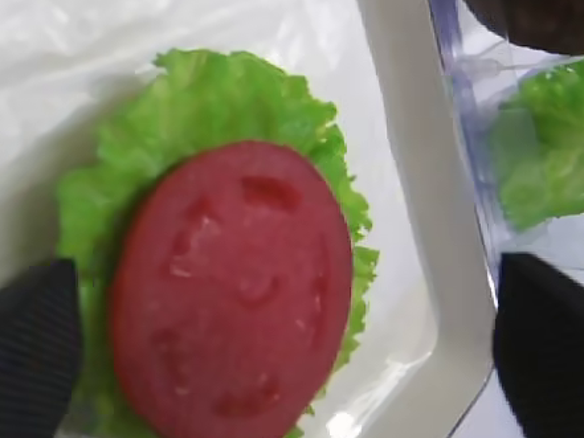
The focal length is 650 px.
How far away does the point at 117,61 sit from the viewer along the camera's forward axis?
0.577ft

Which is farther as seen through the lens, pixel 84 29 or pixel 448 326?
pixel 448 326

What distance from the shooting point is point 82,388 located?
156 millimetres

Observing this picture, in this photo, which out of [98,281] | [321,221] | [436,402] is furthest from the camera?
[436,402]

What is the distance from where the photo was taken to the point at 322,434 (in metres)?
0.252

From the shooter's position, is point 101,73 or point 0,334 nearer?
point 0,334

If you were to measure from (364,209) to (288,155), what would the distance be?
0.049 meters

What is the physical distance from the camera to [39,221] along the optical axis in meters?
0.165

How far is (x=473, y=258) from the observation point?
0.286m

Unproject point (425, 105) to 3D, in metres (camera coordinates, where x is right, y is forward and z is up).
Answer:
(0.054, 0.260, 0.046)

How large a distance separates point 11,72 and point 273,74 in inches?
2.83

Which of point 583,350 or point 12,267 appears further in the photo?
point 12,267

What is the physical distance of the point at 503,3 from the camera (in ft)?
0.927

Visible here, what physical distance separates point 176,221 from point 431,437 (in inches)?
6.35

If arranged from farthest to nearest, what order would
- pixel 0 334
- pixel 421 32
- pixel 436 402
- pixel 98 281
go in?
pixel 436 402
pixel 421 32
pixel 98 281
pixel 0 334

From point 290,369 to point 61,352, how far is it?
0.293 ft

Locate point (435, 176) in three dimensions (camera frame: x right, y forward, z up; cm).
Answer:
(6.0, 27.3, 1.8)

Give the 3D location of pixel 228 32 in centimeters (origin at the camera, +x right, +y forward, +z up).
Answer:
(-2.0, 20.2, 6.0)

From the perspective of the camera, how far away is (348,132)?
9.77 inches

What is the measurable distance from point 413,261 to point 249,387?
0.418 feet

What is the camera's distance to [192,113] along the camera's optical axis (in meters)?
0.171

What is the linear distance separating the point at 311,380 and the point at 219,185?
6.7cm

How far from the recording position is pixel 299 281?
0.193 meters
